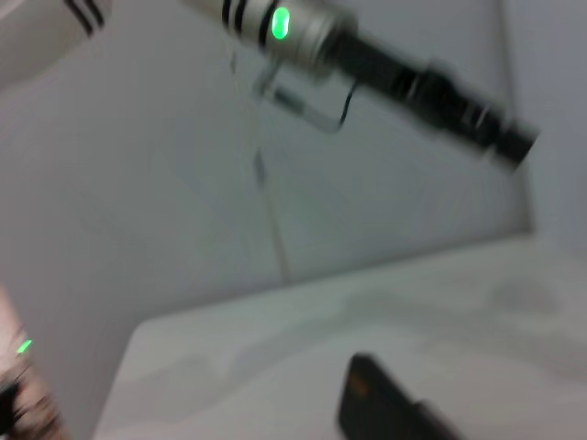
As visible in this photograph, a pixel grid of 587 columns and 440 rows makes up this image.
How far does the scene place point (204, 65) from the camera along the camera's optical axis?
709 millimetres

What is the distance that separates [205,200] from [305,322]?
217 millimetres

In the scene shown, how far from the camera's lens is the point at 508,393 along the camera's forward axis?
48.6 centimetres

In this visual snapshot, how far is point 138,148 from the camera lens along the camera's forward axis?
72.9cm

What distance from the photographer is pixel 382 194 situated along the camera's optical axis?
0.792m

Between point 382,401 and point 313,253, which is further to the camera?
point 313,253

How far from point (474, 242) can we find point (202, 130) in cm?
42.9

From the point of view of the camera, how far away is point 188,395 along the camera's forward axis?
22.88 inches

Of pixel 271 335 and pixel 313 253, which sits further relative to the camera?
pixel 313 253

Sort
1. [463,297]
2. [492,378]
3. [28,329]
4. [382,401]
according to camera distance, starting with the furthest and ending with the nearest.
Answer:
[28,329], [463,297], [492,378], [382,401]

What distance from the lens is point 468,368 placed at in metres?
0.533

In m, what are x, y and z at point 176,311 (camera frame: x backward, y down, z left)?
(-0.809, 0.130, 0.179)

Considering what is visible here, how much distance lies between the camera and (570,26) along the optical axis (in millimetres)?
610

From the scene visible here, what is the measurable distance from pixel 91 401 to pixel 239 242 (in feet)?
1.080

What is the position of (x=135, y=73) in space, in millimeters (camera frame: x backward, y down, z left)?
(-698, -185, 205)

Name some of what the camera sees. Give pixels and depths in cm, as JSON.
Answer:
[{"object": "case", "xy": [376, 410], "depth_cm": 39.2}]

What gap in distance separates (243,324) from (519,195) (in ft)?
1.446

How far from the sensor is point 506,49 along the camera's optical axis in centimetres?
75.8
